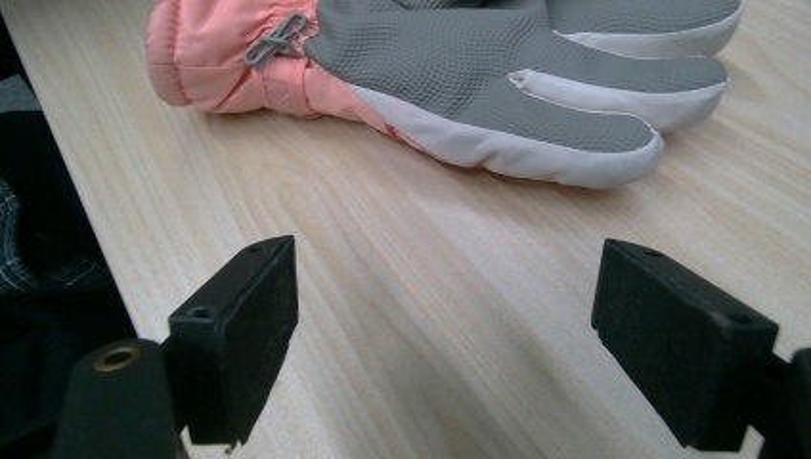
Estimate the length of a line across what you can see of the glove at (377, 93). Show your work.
Physical span ≈ 20.0 cm
Edge pixels: (157, 93), (722, 93)
Span in pixels = 722 − 157 = 565 px
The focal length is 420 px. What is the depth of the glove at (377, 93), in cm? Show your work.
Distance = focal length × physical span / span in pixels = 420 × 20.0 / 565 = 14.9 cm
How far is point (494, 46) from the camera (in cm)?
14.6
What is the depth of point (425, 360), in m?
0.13
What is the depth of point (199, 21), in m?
0.15
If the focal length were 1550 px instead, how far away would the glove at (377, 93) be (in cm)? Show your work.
Distance = focal length × physical span / span in pixels = 1550 × 20.0 / 565 = 54.9 cm
